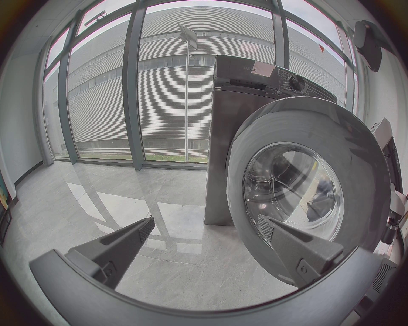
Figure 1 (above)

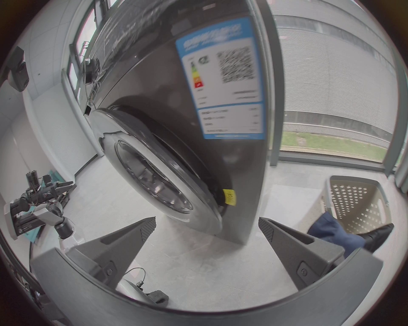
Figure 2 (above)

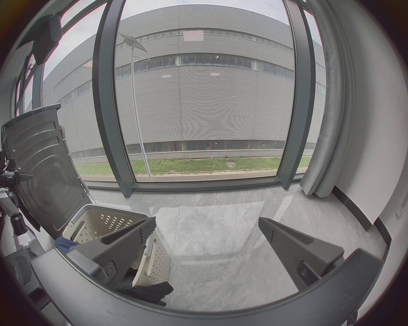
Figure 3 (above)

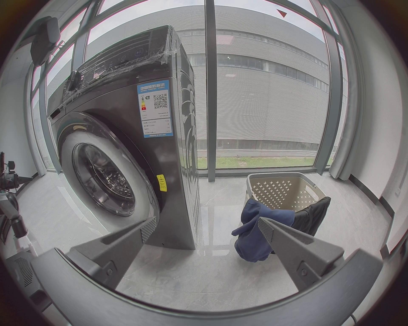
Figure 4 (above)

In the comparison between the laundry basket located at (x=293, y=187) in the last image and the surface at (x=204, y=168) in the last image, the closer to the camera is the laundry basket located at (x=293, y=187) in the last image.
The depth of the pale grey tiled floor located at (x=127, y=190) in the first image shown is 0.87 m.
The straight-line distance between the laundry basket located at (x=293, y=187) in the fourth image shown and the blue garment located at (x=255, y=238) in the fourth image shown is 0.43 m.
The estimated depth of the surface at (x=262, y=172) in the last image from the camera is 1.11 m.
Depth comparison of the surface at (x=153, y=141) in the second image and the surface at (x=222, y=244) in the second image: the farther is the surface at (x=222, y=244) in the second image.
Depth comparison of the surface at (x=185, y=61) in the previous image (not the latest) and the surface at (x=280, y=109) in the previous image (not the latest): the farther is the surface at (x=280, y=109) in the previous image (not the latest).
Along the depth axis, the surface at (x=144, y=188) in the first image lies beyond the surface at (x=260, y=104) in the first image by 0.61 m.
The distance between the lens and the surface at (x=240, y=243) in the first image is 0.53 m.
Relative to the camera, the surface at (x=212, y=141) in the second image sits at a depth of 0.13 m.
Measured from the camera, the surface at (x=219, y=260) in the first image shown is 0.45 m away.
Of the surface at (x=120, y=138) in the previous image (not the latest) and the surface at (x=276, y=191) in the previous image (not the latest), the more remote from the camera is the surface at (x=276, y=191) in the previous image (not the latest).
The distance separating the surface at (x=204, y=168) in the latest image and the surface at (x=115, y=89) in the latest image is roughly 1.03 m.
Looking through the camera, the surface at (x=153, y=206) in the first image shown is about 0.75 m away.
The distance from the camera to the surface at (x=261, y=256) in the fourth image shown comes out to 0.35 m.
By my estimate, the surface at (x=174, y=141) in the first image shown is 1.18 m from the camera.
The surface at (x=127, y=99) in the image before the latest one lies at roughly 0.64 m from the camera.
